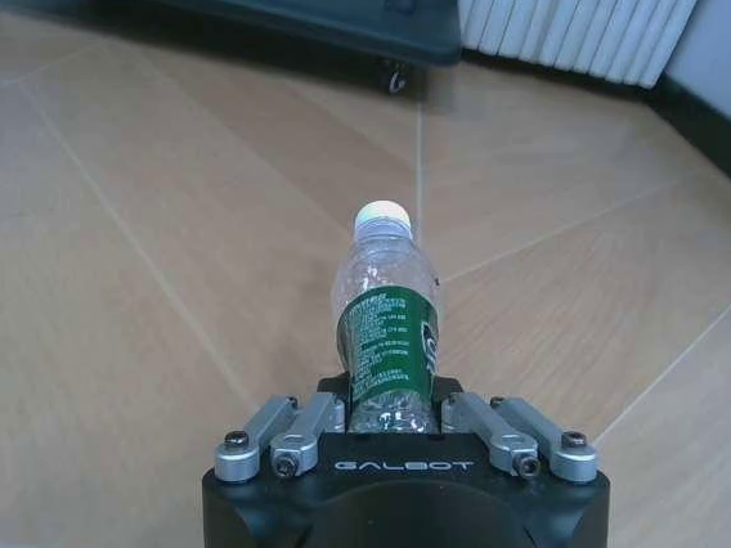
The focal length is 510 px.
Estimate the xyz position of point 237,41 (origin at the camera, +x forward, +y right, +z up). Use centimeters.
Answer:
(72.5, -18.5, 33.6)

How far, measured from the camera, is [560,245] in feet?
1.443

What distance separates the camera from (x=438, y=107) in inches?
26.34

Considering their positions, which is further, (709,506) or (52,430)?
(709,506)

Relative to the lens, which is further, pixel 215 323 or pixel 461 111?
pixel 461 111

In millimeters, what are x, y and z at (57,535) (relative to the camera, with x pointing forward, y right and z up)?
(186, -115, -98)

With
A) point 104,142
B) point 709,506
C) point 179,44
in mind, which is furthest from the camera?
point 179,44

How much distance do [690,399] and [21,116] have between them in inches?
22.03

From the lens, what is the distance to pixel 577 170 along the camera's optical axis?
0.589 metres

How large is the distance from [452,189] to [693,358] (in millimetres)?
241

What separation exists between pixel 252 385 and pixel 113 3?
2.501 ft

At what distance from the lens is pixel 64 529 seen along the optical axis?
18.8 centimetres

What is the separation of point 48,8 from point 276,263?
616 mm

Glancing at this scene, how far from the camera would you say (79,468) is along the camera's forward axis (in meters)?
0.207

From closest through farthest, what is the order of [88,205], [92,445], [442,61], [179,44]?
[92,445] < [88,205] < [442,61] < [179,44]

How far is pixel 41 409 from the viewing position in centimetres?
22.4

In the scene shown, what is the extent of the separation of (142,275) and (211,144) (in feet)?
0.637

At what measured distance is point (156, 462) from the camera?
0.706 feet

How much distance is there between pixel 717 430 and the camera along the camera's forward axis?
29.9cm

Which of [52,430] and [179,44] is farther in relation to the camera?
[179,44]

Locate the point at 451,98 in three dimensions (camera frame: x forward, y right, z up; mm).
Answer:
(711, 121, 248)

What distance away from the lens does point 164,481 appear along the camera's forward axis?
20.9 centimetres

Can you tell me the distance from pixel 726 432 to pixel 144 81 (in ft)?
1.975
